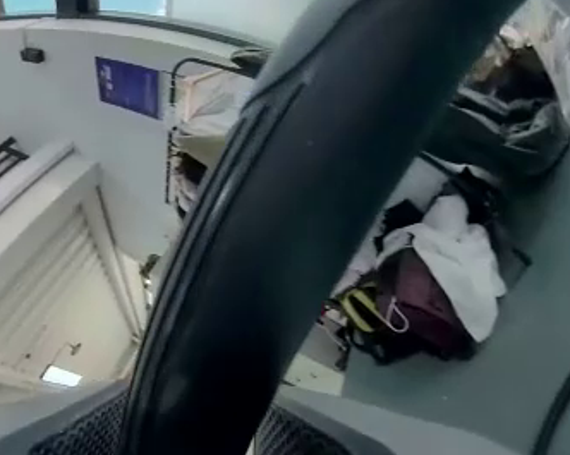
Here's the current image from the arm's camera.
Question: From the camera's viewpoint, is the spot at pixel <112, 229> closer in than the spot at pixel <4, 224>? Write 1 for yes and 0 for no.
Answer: 0

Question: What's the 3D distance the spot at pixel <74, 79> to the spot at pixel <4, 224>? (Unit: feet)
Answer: Approx. 3.7ft.

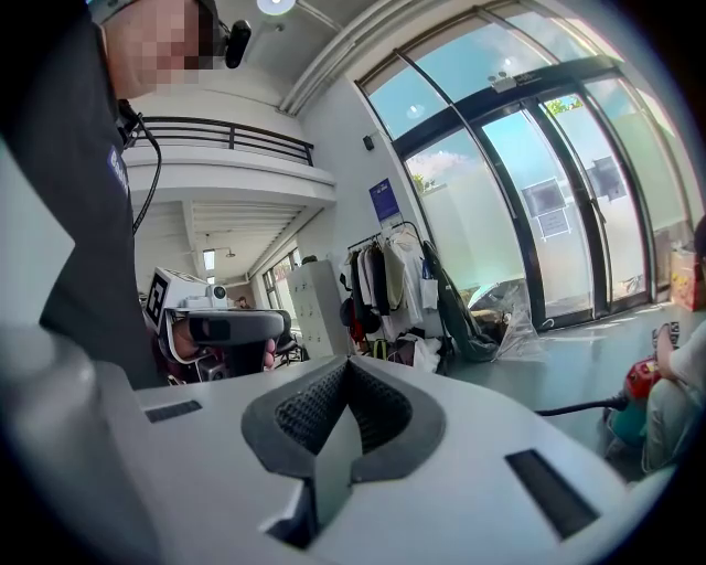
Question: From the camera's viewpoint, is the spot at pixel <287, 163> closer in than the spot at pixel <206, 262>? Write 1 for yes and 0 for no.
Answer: 1

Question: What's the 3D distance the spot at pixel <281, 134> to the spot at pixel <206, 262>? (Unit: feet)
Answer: Approx. 9.0ft.

